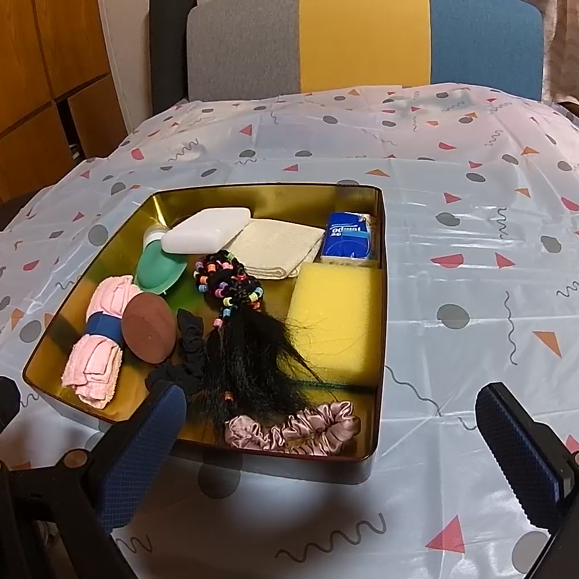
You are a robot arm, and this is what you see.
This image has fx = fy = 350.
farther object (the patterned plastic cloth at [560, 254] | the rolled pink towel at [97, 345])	patterned plastic cloth
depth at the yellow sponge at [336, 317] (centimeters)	25
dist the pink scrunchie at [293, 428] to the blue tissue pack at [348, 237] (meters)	0.19
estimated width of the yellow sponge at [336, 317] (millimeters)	68
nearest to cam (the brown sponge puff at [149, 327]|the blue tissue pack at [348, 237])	brown sponge puff
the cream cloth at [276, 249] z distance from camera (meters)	0.33
